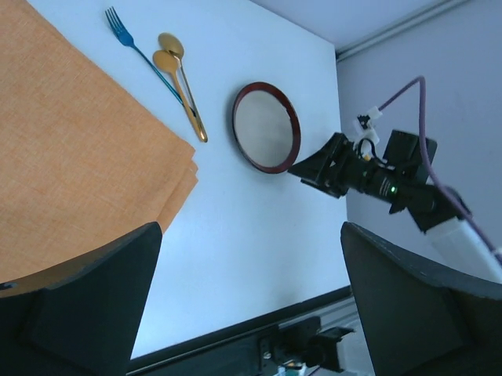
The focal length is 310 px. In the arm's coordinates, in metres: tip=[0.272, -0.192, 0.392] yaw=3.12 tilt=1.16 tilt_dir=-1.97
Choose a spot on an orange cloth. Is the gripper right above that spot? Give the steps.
Orange cloth: pixel (92, 168)
Going straight down, the gripper lands at: (76, 233)
Gap right in the picture ≈ 0.015 m
Gap up in the picture ≈ 0.094 m
Picture right, in the arm's axes = (cos(yaw), sin(yaw)) = (cos(3.12), sin(3.12)) = (-1.000, 0.022)
Picture up, in the arm's axes = (-sin(yaw), cos(yaw)) = (-0.022, -1.000)
Move = gap right × picture right + gap up × picture up = 0.015 × (-1.000, 0.022) + 0.094 × (-0.022, -1.000) = (-0.017, -0.094) m
Target = tip + move = (0.272, -0.192) + (-0.017, -0.094) = (0.255, -0.286) m
Distance to move = √((-0.017)² + (-0.094)²) = 0.096 m
Lined up (within 0.02 m)? 0.096 ≥ 0.02, so no
